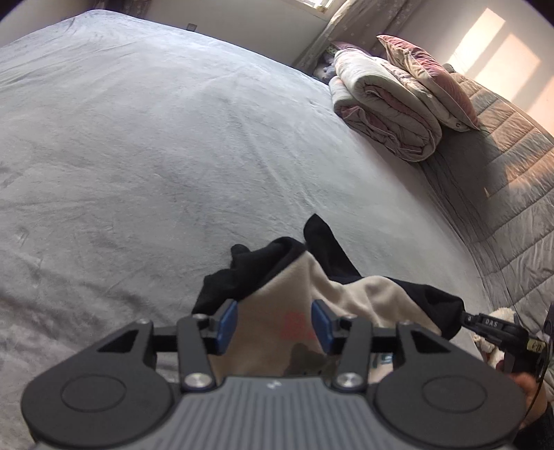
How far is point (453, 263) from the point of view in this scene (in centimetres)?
64.8

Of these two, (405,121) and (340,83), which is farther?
(340,83)

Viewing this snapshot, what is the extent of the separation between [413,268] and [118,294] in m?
0.55

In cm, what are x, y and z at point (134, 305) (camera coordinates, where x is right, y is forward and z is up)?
(-13.6, 22.6, -6.0)

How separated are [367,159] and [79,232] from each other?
794 millimetres

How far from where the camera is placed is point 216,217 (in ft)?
1.12

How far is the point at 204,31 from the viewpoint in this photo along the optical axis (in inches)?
66.46

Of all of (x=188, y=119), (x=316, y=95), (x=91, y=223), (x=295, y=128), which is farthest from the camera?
(x=316, y=95)

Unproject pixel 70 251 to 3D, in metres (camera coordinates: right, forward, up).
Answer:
(-0.216, 0.217, -0.007)

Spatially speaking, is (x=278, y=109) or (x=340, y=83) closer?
(x=278, y=109)

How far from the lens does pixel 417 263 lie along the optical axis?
0.54 metres

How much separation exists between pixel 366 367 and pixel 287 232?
1.086ft

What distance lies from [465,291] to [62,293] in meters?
0.87

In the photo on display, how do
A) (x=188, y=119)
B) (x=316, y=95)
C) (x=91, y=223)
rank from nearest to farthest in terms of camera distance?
(x=91, y=223)
(x=188, y=119)
(x=316, y=95)

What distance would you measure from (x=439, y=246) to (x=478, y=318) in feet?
1.53

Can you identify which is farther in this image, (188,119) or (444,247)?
(444,247)

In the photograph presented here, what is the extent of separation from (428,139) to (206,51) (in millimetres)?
1028

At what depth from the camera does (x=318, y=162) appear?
58.1cm

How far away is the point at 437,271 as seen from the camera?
1.861ft

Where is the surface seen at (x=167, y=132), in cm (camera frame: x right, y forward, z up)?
(-18.5, 40.1, 19.8)

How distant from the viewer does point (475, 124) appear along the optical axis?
0.85 m

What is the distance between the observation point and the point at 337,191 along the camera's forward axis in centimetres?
54.1

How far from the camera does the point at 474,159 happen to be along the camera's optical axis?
852 mm
